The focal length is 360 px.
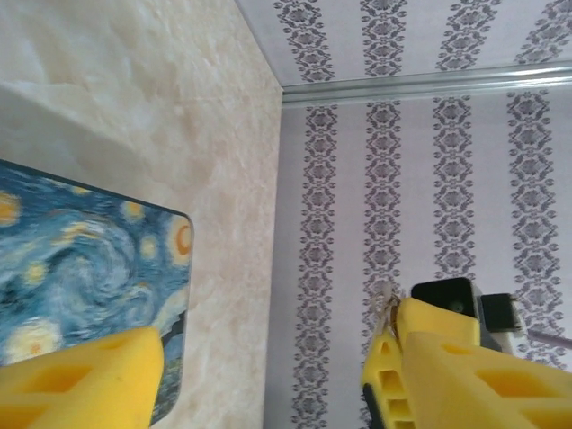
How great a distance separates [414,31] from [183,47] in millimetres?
424

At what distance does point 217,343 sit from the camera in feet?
1.485

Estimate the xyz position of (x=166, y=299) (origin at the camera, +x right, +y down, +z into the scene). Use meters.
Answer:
(-0.074, 0.052, 0.216)

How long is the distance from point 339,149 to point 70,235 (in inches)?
26.60

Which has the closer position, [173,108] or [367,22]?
[173,108]

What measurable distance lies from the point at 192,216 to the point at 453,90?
0.610 metres

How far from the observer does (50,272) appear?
139mm

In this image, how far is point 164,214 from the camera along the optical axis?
0.213m

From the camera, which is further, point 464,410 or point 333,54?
point 333,54

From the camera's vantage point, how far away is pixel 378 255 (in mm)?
715

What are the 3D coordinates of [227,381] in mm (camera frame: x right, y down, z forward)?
(-81, 231, 482)

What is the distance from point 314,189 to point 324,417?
1.509ft

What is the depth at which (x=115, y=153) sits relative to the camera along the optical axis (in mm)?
276

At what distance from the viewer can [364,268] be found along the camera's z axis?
28.23 inches

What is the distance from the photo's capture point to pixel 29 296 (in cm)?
13.0

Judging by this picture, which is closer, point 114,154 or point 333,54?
point 114,154

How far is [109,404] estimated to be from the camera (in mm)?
67
